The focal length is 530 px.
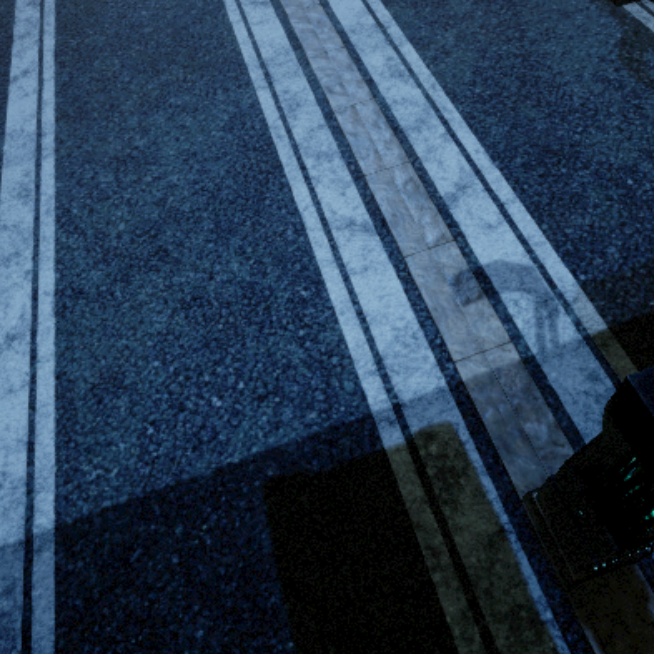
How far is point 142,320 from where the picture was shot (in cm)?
555

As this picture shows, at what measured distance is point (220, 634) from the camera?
13.3 ft

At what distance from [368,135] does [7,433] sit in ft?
16.2

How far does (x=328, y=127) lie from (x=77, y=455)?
15.0ft

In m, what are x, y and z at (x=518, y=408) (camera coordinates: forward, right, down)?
(4.42, 1.60, 0.67)

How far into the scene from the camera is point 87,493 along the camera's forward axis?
15.6 ft

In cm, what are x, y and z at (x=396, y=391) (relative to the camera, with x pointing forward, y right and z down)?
(470, 62, 56)

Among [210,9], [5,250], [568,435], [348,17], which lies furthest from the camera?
[210,9]

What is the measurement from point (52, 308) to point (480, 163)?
4.93 meters

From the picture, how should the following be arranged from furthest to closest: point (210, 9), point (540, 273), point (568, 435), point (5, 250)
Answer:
point (210, 9) > point (5, 250) > point (540, 273) > point (568, 435)

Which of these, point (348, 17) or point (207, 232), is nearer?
point (207, 232)

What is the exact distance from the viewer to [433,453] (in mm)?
4391

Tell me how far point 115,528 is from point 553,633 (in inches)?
134

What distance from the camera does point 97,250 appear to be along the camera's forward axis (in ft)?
20.1

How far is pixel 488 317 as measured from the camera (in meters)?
4.87

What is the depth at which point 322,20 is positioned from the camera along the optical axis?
7.65m

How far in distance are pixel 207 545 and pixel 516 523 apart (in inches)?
94.7

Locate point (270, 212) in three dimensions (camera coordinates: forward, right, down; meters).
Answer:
(5.98, -0.63, -1.31)

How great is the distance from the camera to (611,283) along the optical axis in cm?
484

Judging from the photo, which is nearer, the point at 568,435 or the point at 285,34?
the point at 568,435

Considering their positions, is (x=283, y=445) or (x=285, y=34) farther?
(x=285, y=34)

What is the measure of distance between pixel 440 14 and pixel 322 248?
4373mm

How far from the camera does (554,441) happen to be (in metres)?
4.24
